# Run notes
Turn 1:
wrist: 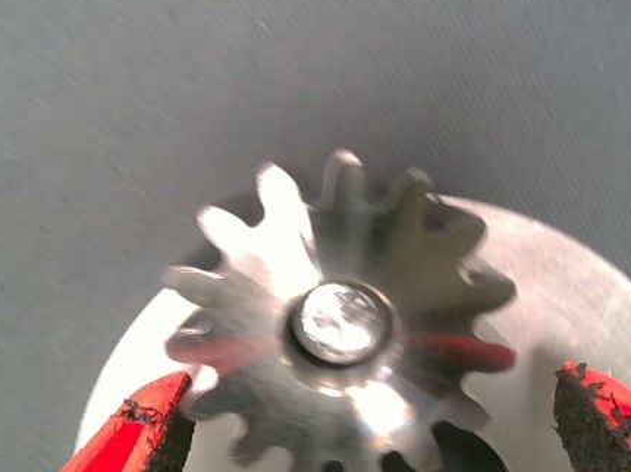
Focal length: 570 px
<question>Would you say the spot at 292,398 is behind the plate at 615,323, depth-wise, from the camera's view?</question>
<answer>no</answer>
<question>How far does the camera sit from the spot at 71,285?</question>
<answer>4.8 in</answer>
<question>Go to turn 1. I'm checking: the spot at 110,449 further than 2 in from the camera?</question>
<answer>yes</answer>
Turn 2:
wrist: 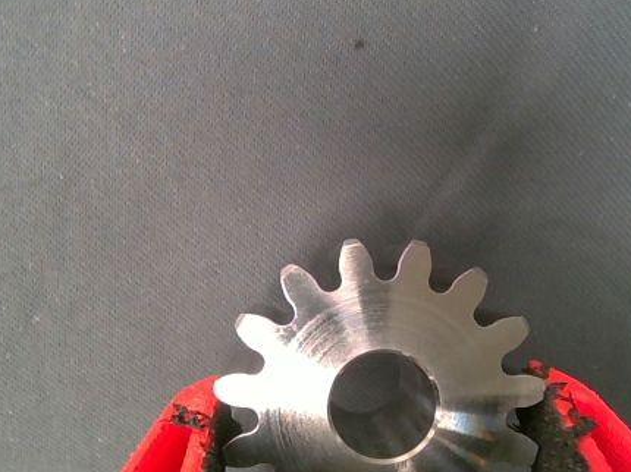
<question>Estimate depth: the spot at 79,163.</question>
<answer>4.7 in</answer>
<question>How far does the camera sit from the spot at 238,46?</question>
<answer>4.6 in</answer>
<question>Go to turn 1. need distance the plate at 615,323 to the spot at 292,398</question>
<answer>2.7 in</answer>
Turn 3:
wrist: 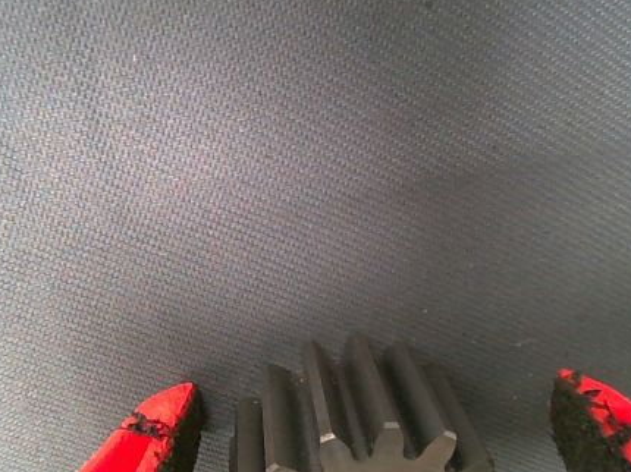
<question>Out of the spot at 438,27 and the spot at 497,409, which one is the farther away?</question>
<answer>the spot at 497,409</answer>
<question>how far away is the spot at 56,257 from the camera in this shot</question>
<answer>3.3 in</answer>
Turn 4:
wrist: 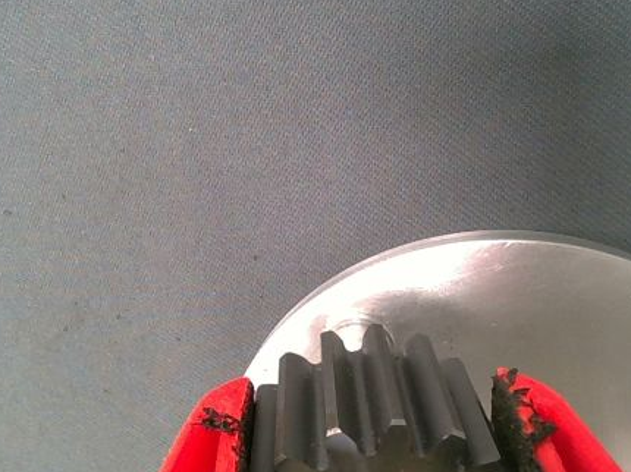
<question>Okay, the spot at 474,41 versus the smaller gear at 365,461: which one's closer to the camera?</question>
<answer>the smaller gear at 365,461</answer>
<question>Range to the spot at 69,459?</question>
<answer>6.0 in</answer>
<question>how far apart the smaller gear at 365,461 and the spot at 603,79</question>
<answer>3.5 in</answer>
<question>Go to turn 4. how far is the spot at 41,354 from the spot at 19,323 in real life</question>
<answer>0.4 in</answer>
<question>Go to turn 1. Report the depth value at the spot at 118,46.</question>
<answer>4.6 in</answer>
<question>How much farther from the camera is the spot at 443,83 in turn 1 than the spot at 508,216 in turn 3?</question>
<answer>1.2 in</answer>
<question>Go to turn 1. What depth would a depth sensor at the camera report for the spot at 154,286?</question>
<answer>4.8 in</answer>
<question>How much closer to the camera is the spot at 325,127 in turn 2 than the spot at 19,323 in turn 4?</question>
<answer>0.8 in</answer>
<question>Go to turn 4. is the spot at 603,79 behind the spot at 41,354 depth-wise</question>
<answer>no</answer>
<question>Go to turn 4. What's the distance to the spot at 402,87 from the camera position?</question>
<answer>4.6 in</answer>
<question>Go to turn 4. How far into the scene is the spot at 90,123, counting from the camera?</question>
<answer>4.9 in</answer>
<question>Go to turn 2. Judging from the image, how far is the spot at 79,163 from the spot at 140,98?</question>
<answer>0.7 in</answer>
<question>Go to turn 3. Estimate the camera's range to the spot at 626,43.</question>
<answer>3.3 in</answer>
